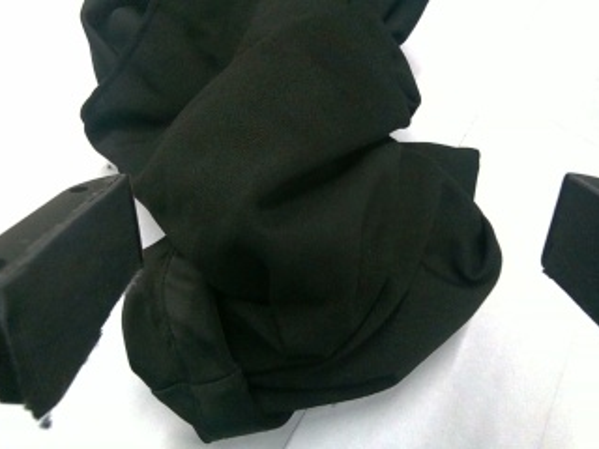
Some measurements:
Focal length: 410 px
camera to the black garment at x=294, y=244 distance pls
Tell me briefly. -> Estimated at 11.3 cm.
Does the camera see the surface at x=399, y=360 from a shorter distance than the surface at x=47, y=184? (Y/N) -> Y
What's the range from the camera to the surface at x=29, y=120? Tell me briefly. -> Roughly 21.4 cm.
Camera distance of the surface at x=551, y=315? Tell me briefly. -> Somewhere near 19.3 cm.
